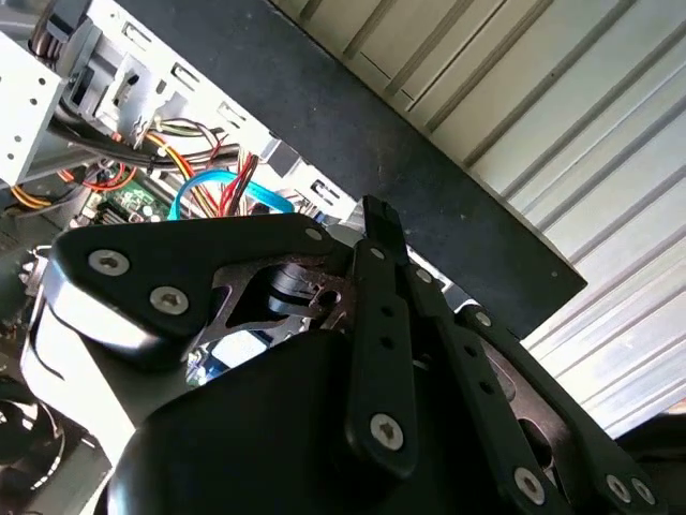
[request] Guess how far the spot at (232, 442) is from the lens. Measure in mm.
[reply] 60 mm
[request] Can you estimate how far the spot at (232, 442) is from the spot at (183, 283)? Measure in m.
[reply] 0.032 m
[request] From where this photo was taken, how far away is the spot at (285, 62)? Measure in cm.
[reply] 14.7 cm
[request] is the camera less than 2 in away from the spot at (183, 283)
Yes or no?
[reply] no
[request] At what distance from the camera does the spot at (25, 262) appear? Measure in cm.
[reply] 35.5 cm
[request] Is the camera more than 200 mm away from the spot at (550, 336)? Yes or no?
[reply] yes
